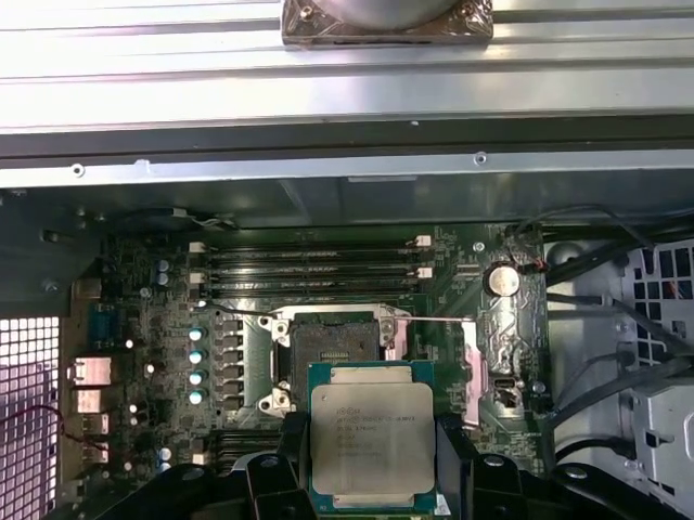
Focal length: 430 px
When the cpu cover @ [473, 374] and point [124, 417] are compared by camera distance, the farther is point [124, 417].
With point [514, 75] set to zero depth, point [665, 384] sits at -11.5 cm.
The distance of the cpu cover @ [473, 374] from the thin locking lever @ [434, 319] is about 5.2 cm.
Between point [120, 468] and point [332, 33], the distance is 34.2 cm.
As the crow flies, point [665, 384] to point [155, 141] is 25.1 cm.
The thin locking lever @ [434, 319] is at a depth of 28.0 cm.
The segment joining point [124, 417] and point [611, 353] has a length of 33.4 cm.
